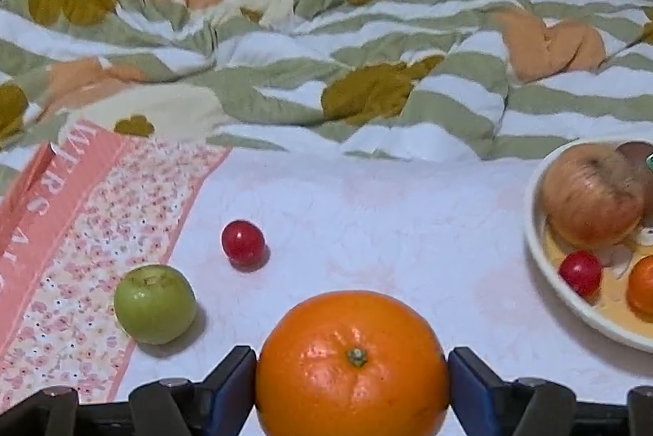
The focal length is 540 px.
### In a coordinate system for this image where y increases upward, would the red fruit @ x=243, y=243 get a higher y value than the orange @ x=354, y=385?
yes

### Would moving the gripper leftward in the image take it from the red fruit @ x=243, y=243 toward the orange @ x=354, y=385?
no

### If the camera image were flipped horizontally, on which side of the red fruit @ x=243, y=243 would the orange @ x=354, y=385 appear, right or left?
left

